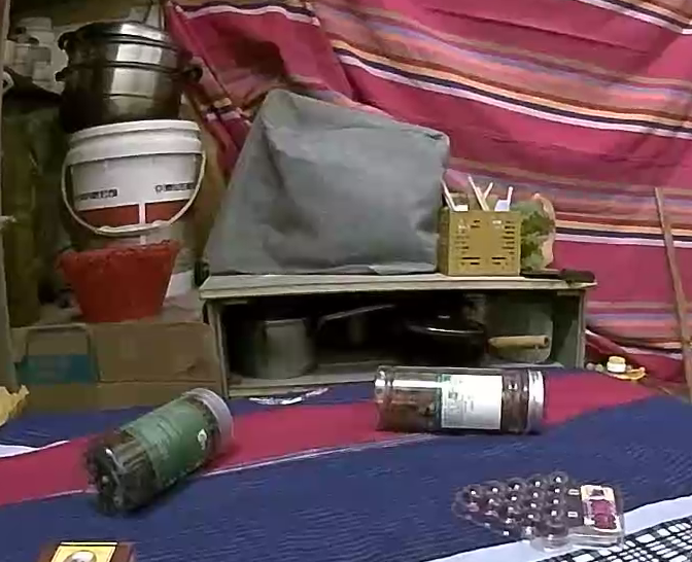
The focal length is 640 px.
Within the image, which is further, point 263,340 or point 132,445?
point 263,340

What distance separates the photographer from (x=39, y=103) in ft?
4.249

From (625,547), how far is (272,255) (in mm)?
1068

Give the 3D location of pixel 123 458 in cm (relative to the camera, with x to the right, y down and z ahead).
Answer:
(-15.8, 11.5, 41.4)

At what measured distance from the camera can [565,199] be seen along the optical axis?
164.6cm

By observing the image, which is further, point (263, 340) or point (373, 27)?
point (373, 27)

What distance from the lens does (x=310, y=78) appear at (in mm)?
1463

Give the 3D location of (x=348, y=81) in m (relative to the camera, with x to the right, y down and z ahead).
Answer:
(-0.006, -0.495, 1.528)

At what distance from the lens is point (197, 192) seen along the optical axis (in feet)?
4.386

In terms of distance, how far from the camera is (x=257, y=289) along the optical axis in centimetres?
117.6

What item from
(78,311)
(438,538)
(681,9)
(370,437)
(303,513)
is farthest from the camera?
(681,9)

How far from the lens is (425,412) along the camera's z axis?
546mm

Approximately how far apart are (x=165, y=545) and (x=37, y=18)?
1.412m

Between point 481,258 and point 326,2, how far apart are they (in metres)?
0.764

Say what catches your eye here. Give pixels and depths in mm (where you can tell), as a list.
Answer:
- clear blister tray (542, 510)
- green-label jar (159, 450): 439 mm
- brown-filled jar (459, 401): 538 mm

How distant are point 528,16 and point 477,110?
0.300 m

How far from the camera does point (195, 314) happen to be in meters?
1.066

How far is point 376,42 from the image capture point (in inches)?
59.53
